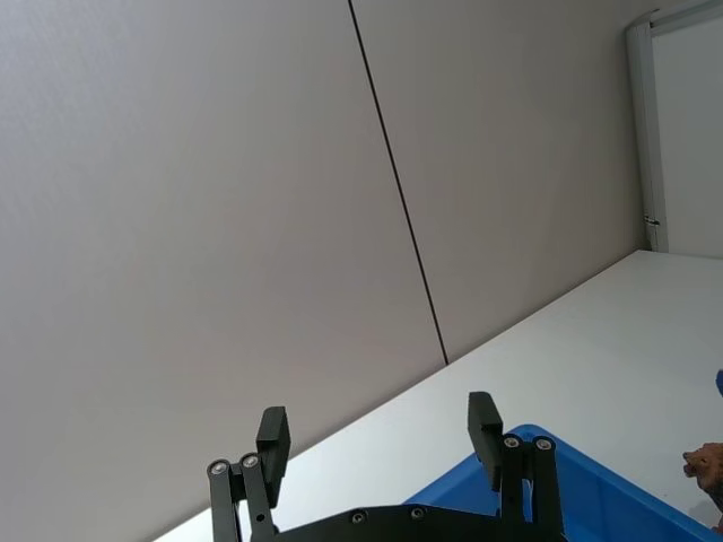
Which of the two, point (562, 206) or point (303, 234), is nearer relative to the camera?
point (303, 234)

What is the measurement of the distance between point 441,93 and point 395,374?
35.5 centimetres

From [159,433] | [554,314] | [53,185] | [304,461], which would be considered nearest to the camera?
[53,185]

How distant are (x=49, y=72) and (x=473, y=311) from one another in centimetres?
53.5

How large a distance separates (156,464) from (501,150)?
0.550m

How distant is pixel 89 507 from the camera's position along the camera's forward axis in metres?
0.421

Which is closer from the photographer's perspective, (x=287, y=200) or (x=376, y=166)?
(x=287, y=200)

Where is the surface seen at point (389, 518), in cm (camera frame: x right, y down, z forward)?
(0.7, 7.3, 12.6)

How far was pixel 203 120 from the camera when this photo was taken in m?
0.427

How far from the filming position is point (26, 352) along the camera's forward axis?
1.261 feet

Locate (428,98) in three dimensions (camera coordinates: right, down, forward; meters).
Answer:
(0.079, -0.200, 0.535)

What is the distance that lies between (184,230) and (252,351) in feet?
0.479

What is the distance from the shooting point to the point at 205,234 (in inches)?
17.38

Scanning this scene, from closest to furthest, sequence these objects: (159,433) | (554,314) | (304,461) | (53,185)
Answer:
1. (53,185)
2. (159,433)
3. (304,461)
4. (554,314)

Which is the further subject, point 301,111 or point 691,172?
point 691,172

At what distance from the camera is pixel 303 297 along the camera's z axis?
0.499m

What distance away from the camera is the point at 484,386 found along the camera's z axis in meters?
0.533

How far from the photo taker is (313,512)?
42.7 cm

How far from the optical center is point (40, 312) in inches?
15.20

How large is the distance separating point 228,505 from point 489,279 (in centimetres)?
53.3

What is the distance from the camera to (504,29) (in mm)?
566

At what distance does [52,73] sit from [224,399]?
13.36 inches

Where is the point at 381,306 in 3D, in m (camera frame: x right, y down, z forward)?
(0.022, 0.052, 0.548)
